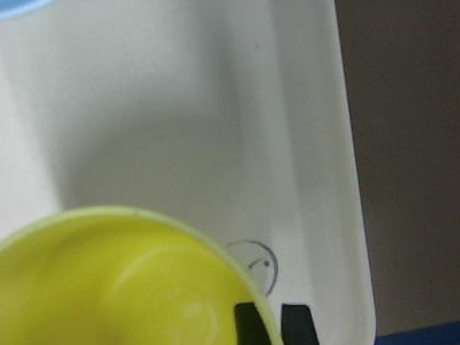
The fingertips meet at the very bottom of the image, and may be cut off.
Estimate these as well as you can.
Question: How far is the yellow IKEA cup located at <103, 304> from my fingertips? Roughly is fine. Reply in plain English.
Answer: The gap between the jaw tips and the yellow IKEA cup located at <103, 304> is about 6 cm.

